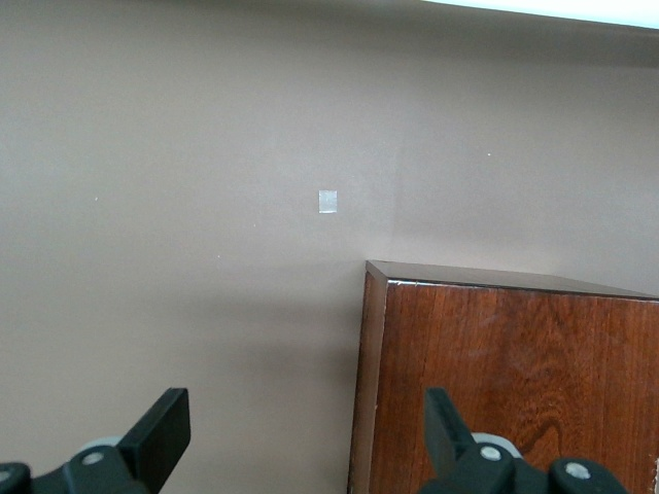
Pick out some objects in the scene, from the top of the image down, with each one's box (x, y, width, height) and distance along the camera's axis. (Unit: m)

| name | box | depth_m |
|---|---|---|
| small white square sticker | [318, 190, 20, 23] | 0.545 |
| brown wooden cabinet | [349, 261, 310, 233] | 0.347 |

